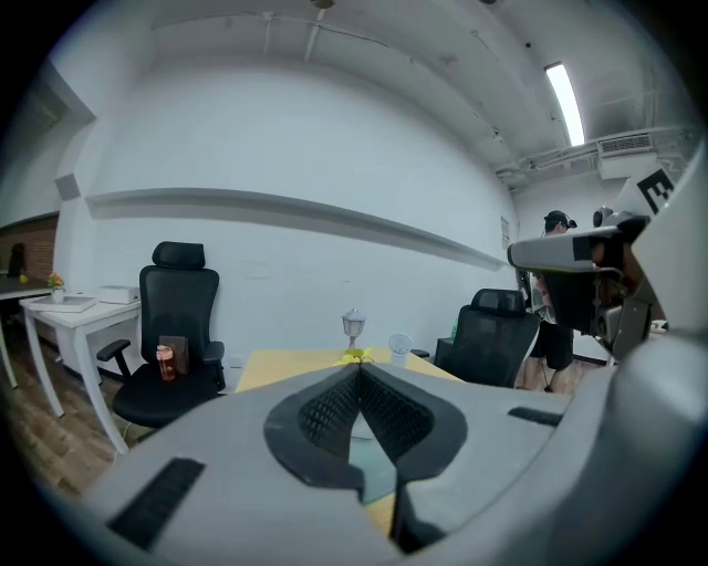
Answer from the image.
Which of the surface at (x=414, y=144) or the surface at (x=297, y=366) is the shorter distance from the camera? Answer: The surface at (x=297, y=366).
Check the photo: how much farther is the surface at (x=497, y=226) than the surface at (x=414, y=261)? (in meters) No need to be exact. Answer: 0.6 metres.
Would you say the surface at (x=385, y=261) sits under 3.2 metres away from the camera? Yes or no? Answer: Yes.
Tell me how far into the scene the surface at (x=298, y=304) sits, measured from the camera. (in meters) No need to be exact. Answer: 1.2 metres.
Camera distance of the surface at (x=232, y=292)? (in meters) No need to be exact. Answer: 1.0 metres.
